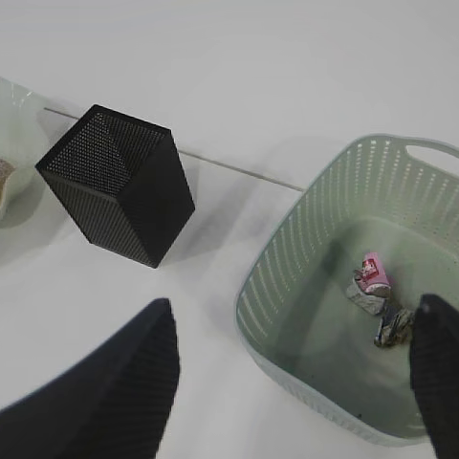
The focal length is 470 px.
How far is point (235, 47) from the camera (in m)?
0.589
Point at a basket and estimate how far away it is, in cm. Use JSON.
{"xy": [114, 169], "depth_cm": 42.9}
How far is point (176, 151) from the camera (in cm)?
38.1
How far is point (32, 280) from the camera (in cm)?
41.1
